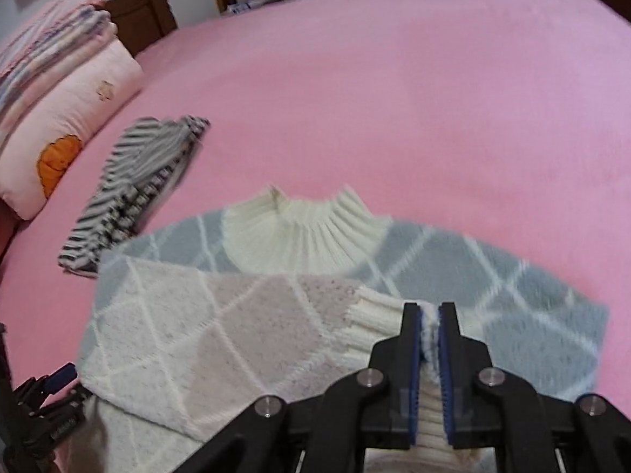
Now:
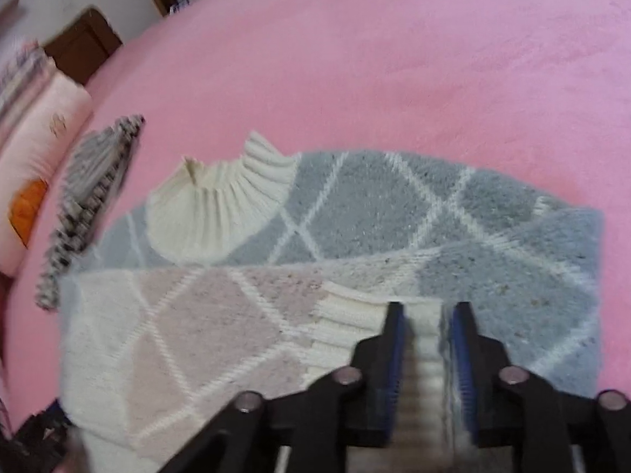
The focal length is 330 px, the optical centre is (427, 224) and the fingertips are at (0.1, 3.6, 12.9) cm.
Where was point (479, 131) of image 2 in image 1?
[530, 232]
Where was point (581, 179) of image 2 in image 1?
[597, 281]
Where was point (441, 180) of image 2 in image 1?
[504, 266]
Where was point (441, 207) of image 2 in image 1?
[501, 285]
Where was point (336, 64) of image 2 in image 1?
[415, 139]
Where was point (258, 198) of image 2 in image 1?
[347, 244]
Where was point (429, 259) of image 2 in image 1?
[493, 319]
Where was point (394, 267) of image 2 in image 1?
[468, 322]
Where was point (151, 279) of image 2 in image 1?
[223, 282]
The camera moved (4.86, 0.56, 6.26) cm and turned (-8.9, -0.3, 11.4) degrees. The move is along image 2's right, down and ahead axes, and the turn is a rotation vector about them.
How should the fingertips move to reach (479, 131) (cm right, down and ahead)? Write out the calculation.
Same point in image 1: (530, 232)
Lens distortion: small
Corrected for the turn = (530, 232) rotated by (8.9, 0.3, -11.4) degrees = (528, 160)
Shift in x = 528 - 479 = 49 px
Pixels from centre = 528 - 427 = 101 px
Depth = (focal length · move right - pixels from centre · move ahead) / shift = (330 · 4.86 - 101 · 6.26) / 49 = (1603.8 - 632.26) / 49 = 971.54 / 49 = 19.8 cm
Right of the camera ≈ 3.2 cm
Down from the camera ≈ -5.8 cm
Offset = (right, down, depth) - fingertips = (3.2, -5.8, 19.8) - (0.1, 3.6, 12.9) = (3.1, -9.4, 6.9) cm
If I closed now, would that point be between the fingertips? no
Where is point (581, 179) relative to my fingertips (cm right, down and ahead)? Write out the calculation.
Same point in image 1: (597, 281)
Lens distortion: too large to triangulate
Depth by eye ≈ 16.2 cm
Right of the camera ≈ 8.3 cm
Down from the camera ≈ -2.4 cm
Offset = (right, down, depth) - fingertips = (8.3, -2.4, 16.2) - (0.1, 3.6, 12.9) = (8.2, -6.0, 3.3) cm
If I closed now, would that point be between the fingertips? no
